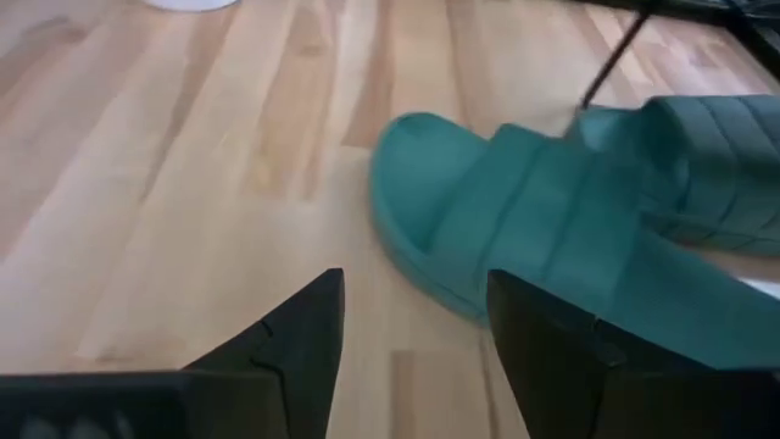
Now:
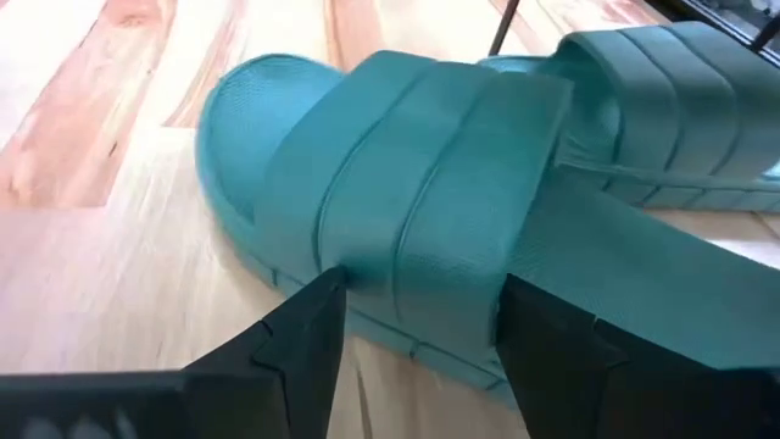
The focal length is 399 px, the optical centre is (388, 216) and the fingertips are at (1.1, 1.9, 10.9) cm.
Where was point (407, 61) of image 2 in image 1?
[527, 138]
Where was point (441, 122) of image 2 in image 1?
[559, 197]
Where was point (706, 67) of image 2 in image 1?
[769, 143]
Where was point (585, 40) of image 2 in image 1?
[668, 106]
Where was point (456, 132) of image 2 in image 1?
[569, 206]
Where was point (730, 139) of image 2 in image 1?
[777, 205]
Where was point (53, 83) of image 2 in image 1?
[266, 104]
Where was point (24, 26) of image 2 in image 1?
[241, 56]
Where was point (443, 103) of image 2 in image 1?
[558, 181]
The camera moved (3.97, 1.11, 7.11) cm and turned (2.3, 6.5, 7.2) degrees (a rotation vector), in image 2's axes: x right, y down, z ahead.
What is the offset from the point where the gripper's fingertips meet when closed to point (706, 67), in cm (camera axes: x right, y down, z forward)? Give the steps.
Match in image 1: (769, 143)
Lens distortion: small
Without the rotation = (769, 143) rotated by (-2.3, -6.5, -7.2) degrees = (679, 125)
Parallax in y = 125 − 67 = 58 px
Pixels from centre = 125 − 216 = -91 px
Depth = (focal length × move down − pixels from centre × move ahead) / parallax = (399 × 1.11 − (-91) × 7.11) / 58 = (442.89 − (-647.01)) / 58 = 1089.9 / 58 = 18.8 cm
Right of the camera ≈ 15.2 cm
Down from the camera ≈ -7.1 cm
From the fingertips = (right, down, depth) − fingertips = (15.2, -7.1, 18.8) − (1.1, 1.9, 10.9) = (14.1, -9.0, 7.9) cm
Between the fingers? no
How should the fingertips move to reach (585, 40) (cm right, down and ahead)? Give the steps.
Match in image 1: (668, 106)
Lens distortion: small
Without the rotation = (668, 106) rotated by (-2.3, -6.5, -7.2) degrees = (589, 101)
Parallax in y = 101 − 40 = 61 px
Pixels from centre = 101 − 216 = -115 px
Depth = (focal length × move down − pixels from centre × move ahead) / parallax = (399 × 1.11 − (-115) × 7.11) / 61 = (442.89 − (-817.65)) / 61 = 1260.54 / 61 = 20.7 cm
Right of the camera ≈ 10.4 cm
Down from the camera ≈ -9.2 cm
From the fingertips = (right, down, depth) − fingertips = (10.4, -9.2, 20.7) − (1.1, 1.9, 10.9) = (9.3, -11.1, 9.8) cm
Between the fingers? no
